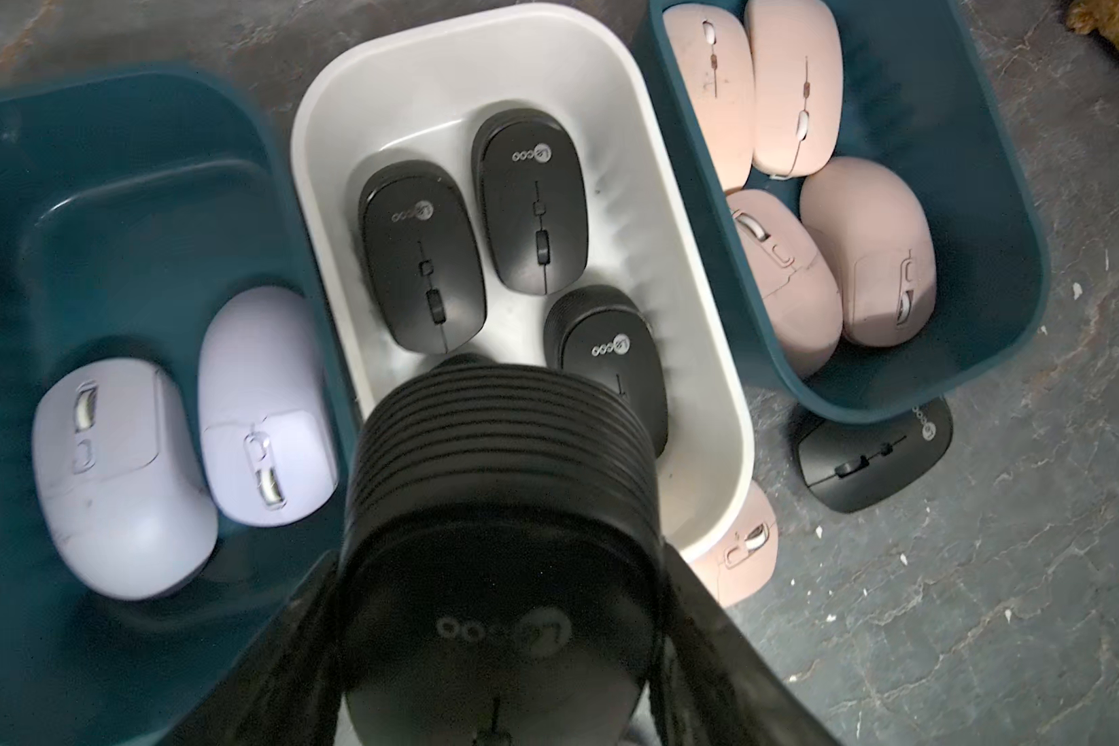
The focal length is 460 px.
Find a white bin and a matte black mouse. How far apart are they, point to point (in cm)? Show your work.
White bin: pixel (406, 95), depth ≈ 22.8 cm
Matte black mouse: pixel (601, 345), depth ≈ 23.3 cm
Gap in the image plane ≈ 15.3 cm
Depth gap = 23.3 − 22.8 = 0.5 cm
Total distance = √(gap in the image plane² + depth gap²) = √(15.3² + 0.5²) = 15.3 cm
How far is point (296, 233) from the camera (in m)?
0.188
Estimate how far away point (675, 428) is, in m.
0.252
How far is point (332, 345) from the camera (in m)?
0.187
